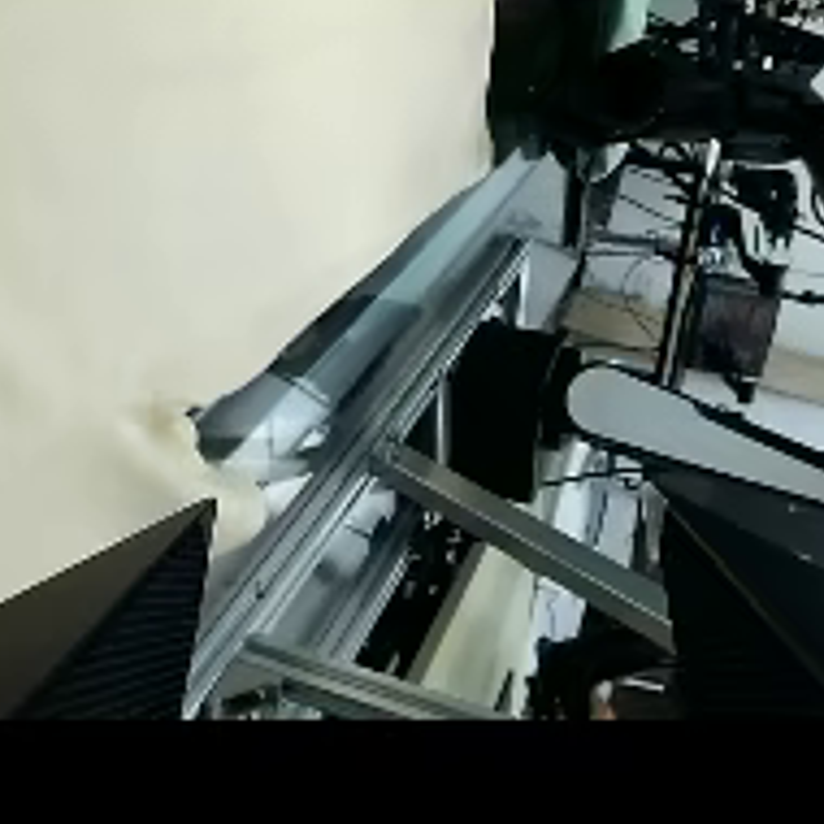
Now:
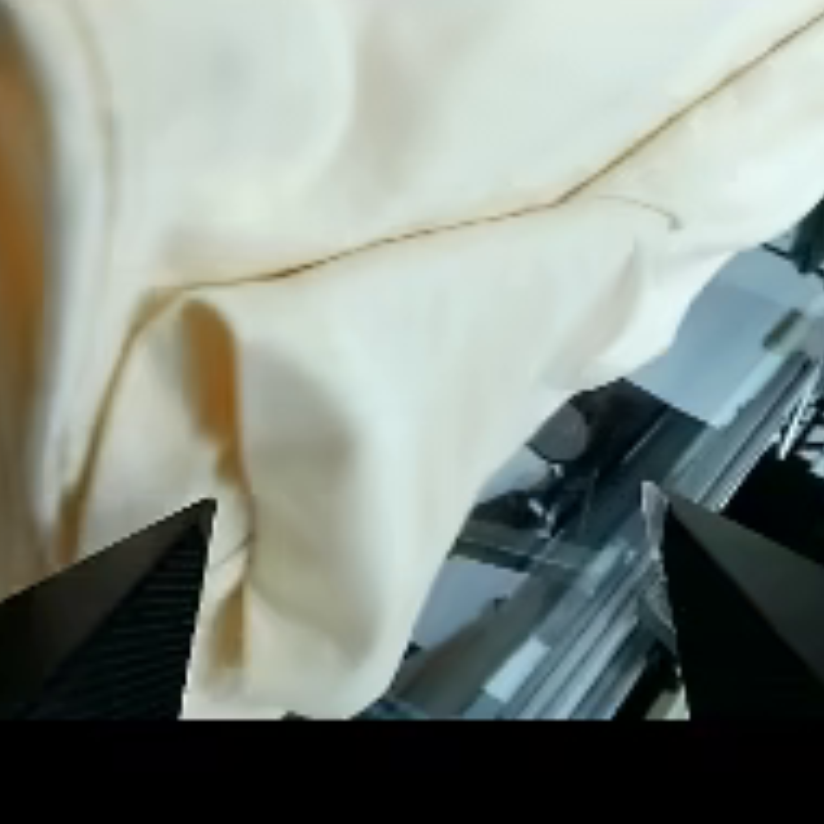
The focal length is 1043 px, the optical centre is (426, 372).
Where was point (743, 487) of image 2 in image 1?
[467, 352]
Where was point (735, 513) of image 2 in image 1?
[463, 378]
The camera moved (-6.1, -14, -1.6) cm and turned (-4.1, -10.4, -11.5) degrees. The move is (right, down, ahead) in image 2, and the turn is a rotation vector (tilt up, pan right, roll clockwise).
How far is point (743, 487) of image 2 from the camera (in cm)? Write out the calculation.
Same point in image 1: (467, 352)
Lens distortion: small
Corrected for the turn = (467, 352) rotated by (4.1, 10.4, 11.5) degrees = (670, 304)
Disparity in y = 304 − 487 = -183 px
Pixels from centre = 304 − 372 = -68 px
Depth = (focal length × move down − pixels from centre × move ahead) / disparity = (1043 × (-14) − (-68) × (-1.6)) / (-183) = (-14602 − 108.8) / (-183) = -14710.8 / (-183) = 80.4 cm
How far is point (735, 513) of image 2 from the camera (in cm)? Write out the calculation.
Same point in image 1: (463, 378)
Lens distortion: small
Corrected for the turn = (463, 378) rotated by (4.1, 10.4, 11.5) degrees = (661, 330)
Disparity in y = 330 − 513 = -183 px
Pixels from centre = 330 − 372 = -42 px
Depth = (focal length × move down − pixels from centre × move ahead) / disparity = (1043 × (-14) − (-42) × (-1.6)) / (-183) = (-14602 − 67.2) / (-183) = -14669.2 / (-183) = 80.2 cm
